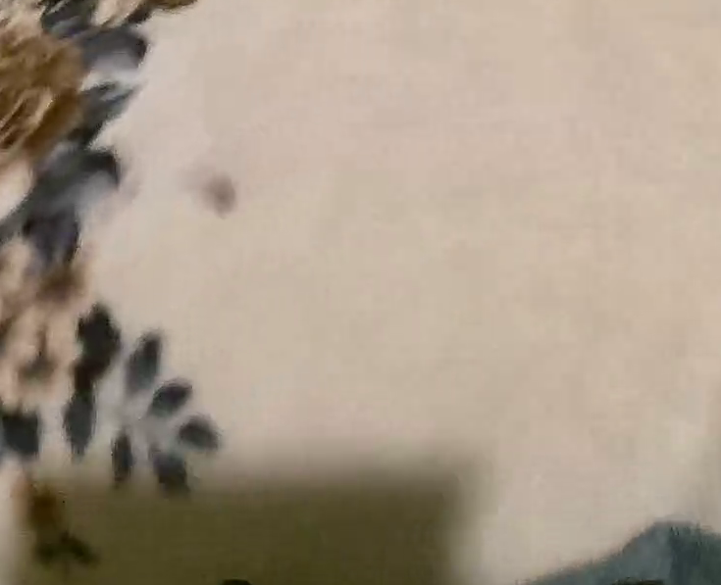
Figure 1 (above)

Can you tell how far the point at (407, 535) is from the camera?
Around 12.1cm.
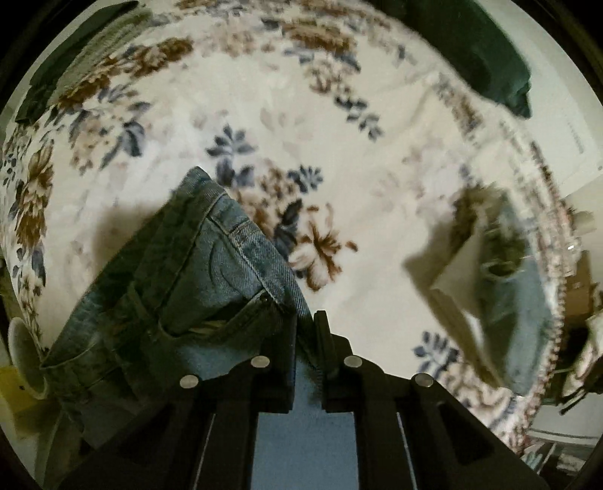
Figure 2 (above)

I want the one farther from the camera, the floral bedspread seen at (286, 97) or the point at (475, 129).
The point at (475, 129).
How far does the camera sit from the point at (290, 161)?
Around 22.1cm.
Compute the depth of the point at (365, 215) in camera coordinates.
Around 23.5cm.
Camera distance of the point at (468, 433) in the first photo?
Around 12.5cm.
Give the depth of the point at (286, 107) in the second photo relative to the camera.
Around 23.1cm.
